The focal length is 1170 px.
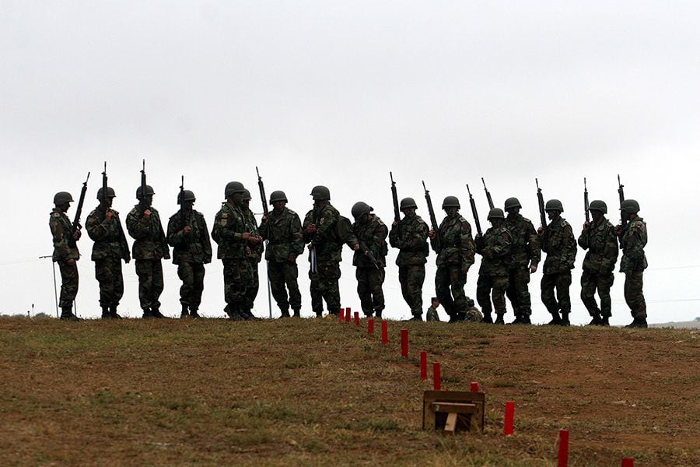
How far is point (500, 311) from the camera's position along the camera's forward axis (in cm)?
2706

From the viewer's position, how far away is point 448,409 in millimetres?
14375

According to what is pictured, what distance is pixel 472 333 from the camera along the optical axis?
76.5 ft

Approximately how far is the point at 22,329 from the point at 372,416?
10089 millimetres

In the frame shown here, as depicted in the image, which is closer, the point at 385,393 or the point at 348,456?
the point at 348,456

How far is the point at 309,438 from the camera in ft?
45.8

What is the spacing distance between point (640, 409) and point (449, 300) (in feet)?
31.5

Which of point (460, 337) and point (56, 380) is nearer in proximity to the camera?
point (56, 380)

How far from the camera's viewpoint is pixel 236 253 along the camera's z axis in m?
24.9

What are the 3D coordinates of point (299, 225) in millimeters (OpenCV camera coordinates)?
(-1099, -179, 25672)

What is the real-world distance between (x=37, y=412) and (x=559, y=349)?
10786mm

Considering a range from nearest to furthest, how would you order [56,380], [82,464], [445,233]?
[82,464] → [56,380] → [445,233]

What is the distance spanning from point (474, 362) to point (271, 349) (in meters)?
3.56

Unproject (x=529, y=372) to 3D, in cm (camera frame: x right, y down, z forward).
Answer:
(306, 237, 1998)

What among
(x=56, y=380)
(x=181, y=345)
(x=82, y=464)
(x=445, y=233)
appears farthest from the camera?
(x=445, y=233)

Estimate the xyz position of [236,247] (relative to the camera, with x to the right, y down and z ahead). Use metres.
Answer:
(-2.40, 0.31, 24.91)

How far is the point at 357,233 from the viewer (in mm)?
26750

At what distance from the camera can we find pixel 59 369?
59.2 feet

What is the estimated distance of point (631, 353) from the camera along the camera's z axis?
72.5 ft

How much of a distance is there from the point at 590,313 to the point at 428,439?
46.9 feet

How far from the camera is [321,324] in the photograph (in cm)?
2328

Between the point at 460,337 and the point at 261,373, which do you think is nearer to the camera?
the point at 261,373

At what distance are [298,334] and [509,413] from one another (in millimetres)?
8158
